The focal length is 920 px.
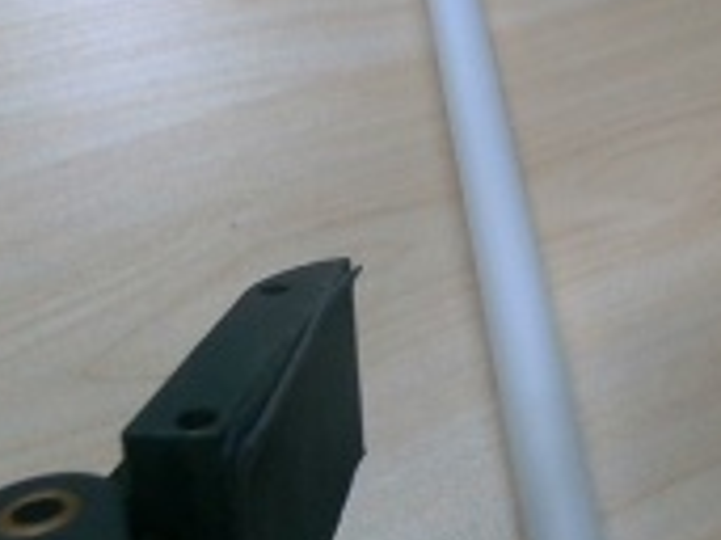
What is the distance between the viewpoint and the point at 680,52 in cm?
20.8

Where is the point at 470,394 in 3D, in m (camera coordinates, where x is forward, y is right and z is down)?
(0.165, 0.020, 0.022)

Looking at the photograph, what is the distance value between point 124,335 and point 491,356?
0.066 m

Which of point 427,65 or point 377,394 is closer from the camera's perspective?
point 377,394

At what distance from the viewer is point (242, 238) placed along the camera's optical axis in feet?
0.613

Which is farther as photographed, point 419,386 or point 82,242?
point 82,242

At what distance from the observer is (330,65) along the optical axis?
21.1cm

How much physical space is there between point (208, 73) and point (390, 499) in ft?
0.344

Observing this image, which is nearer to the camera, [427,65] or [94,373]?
[94,373]

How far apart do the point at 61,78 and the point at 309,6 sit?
56 millimetres

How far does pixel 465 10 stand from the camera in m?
0.210

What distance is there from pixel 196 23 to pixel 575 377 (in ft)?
0.394

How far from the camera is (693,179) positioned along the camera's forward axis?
0.187 m

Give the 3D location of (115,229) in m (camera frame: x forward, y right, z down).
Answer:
(0.190, -0.045, -0.008)

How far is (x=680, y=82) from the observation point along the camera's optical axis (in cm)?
20.3

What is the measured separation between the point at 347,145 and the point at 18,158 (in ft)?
0.212

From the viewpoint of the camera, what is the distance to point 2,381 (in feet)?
0.570

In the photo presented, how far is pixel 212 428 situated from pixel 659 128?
152mm

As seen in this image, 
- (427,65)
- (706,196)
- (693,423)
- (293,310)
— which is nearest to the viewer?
(293,310)

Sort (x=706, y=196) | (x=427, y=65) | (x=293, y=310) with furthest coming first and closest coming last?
1. (x=427, y=65)
2. (x=706, y=196)
3. (x=293, y=310)

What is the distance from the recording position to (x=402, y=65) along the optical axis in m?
0.210

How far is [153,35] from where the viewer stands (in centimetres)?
21.8

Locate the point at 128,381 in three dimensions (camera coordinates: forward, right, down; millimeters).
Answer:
(172, -39, 19)
